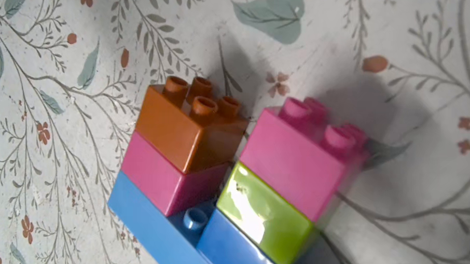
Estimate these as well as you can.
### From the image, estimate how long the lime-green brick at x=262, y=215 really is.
3.3 centimetres

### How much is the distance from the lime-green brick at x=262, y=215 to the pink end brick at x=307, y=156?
2.5 centimetres

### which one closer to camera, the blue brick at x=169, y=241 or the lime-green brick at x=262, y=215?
the lime-green brick

